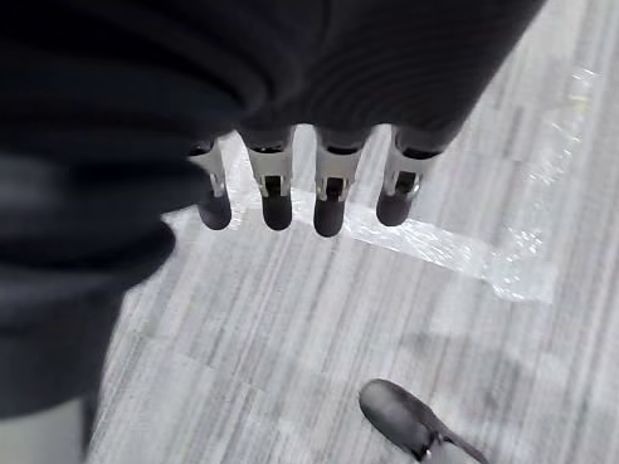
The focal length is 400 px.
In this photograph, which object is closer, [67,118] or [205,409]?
[67,118]

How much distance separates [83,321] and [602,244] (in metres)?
0.653

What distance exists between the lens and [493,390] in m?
0.553

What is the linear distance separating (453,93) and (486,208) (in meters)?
0.566

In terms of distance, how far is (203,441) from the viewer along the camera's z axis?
0.649m

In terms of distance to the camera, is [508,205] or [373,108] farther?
[508,205]

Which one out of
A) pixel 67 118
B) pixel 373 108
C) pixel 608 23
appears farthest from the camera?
pixel 608 23

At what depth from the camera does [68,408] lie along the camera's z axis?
0.066m

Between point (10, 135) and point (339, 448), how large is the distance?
64.8cm

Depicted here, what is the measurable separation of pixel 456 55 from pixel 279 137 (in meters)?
0.053

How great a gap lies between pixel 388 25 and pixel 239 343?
65.2 centimetres

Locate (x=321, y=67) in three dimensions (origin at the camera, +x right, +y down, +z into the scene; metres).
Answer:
(0.002, -0.030, 0.075)

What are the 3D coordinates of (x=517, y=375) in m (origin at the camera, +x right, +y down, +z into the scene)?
(0.284, 0.197, 0.549)

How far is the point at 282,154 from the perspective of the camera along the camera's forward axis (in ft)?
0.436

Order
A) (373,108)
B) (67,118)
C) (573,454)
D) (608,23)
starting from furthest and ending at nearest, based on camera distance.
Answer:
(608,23), (573,454), (373,108), (67,118)

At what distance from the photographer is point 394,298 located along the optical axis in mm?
613

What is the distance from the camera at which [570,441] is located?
51.8 centimetres

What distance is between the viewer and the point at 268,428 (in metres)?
0.626

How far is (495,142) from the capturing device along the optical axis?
621 millimetres

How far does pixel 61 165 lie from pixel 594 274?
65.0 centimetres

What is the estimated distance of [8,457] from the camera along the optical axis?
0.205 ft

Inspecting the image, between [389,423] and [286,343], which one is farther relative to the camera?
[286,343]

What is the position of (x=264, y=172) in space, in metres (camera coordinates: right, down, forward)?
(-0.016, -0.022, 0.146)
